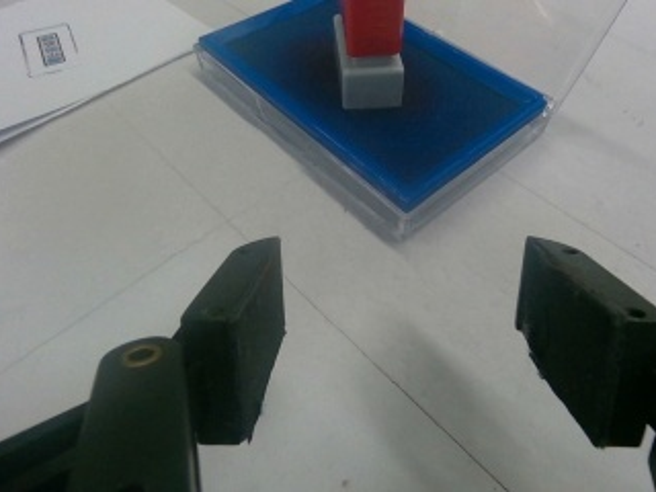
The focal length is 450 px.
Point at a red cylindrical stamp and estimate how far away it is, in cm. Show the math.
Location: (376, 27)
Opposite edges: (345, 28), (400, 28)
Size in the image = 400 - 345 = 55 px
Physical size ≈ 2.0 cm
Depth = focal length · physical size / size in the image = 450 · 2.0 / 55 = 16.4 cm
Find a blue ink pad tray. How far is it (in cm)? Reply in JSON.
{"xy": [396, 158], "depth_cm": 15.9}
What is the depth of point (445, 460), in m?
0.118
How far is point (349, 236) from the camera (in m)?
0.158
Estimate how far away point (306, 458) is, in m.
0.117
